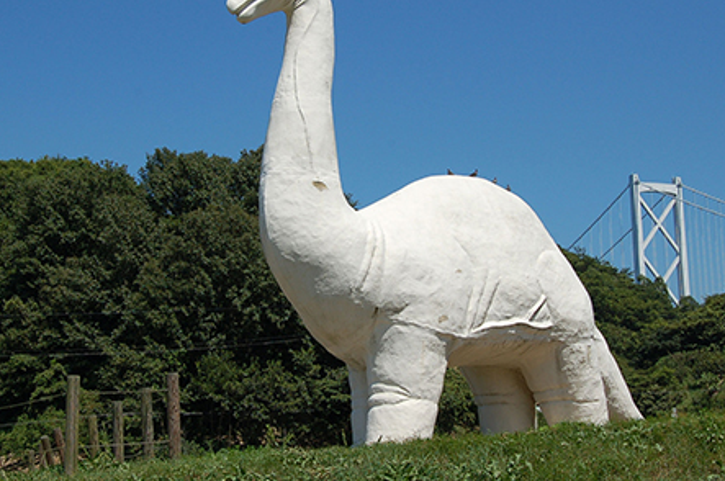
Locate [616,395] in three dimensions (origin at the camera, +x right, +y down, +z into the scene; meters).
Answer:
(2.66, 1.62, 9.97)

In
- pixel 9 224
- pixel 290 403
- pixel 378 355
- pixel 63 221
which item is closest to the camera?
pixel 378 355

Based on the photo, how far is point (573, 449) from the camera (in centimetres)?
730

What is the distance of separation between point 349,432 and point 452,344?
54.9 ft

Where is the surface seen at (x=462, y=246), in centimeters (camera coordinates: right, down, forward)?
(90, 5, 847)

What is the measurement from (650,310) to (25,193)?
23.7 metres

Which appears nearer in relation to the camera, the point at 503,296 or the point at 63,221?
the point at 503,296

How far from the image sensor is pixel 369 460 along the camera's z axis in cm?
683

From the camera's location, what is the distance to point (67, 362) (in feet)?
82.7

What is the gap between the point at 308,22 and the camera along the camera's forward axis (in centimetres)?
824

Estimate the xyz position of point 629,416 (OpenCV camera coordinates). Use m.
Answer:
(2.84, 1.87, 10.13)

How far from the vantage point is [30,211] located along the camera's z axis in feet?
93.3

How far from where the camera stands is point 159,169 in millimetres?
32297

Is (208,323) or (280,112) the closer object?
(280,112)

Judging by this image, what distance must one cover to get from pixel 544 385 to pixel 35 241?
21682mm

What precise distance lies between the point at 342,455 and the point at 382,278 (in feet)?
5.01

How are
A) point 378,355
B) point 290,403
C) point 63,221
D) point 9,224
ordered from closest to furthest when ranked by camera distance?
point 378,355 → point 290,403 → point 63,221 → point 9,224

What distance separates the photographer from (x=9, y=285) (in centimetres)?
2794

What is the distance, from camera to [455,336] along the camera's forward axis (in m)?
8.20

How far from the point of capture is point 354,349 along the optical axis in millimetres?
8241

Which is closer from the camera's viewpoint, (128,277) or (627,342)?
(128,277)

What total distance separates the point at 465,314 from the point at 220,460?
243cm

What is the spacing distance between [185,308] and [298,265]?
1709 cm
